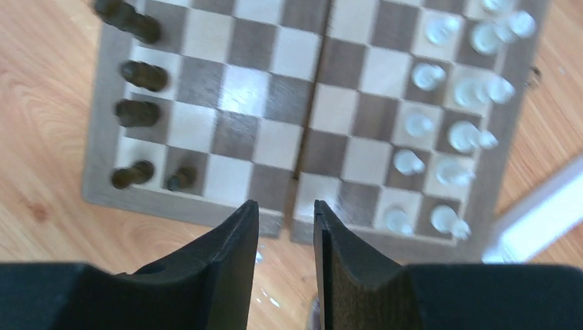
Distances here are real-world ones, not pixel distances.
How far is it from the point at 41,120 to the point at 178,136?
4.52 inches

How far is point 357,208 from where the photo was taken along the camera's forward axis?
0.233 m

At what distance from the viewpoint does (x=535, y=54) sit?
0.801 ft

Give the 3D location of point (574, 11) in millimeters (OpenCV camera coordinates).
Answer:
(212, -115, 240)

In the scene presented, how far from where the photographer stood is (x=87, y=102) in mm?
249

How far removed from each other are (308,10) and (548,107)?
0.654 feet

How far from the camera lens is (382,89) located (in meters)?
0.222

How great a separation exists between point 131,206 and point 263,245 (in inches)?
3.99

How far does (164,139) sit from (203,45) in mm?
68

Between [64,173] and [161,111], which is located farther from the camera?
[64,173]

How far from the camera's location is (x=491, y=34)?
21.3 centimetres

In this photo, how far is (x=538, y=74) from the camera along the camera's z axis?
0.245 m

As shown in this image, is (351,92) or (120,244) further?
(120,244)

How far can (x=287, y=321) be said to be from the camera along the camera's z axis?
0.273 metres

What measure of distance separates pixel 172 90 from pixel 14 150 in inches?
5.52

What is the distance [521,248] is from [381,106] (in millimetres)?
154

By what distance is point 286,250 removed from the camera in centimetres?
26.5

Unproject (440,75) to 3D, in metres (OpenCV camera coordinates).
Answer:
(0.099, -0.059, 0.215)

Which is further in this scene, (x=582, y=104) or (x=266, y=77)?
(x=582, y=104)

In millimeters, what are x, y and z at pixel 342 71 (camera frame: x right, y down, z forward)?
(35, -63, 221)

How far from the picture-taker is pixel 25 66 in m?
0.245
